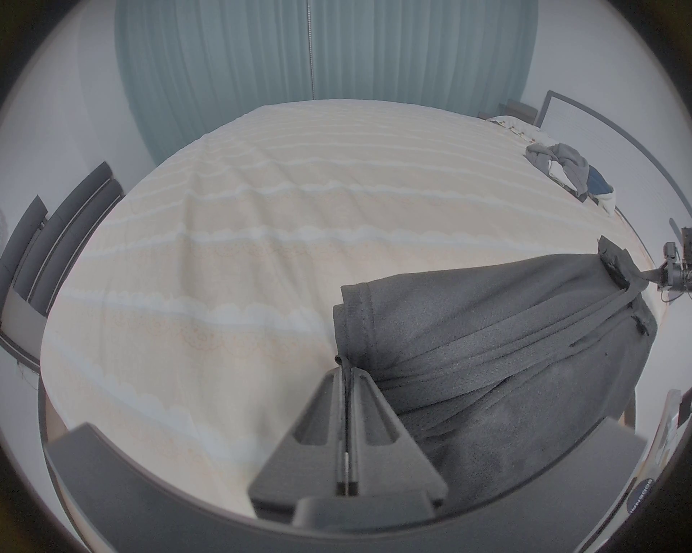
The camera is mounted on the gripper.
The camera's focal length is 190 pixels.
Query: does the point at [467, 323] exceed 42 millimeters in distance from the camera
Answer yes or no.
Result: yes
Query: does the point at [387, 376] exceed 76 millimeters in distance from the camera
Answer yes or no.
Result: yes
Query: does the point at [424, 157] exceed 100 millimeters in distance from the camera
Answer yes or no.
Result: yes
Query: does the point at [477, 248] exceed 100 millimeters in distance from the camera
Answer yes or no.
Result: yes
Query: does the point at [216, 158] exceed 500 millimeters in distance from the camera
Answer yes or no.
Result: no
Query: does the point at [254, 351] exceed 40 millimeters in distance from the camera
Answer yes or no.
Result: yes
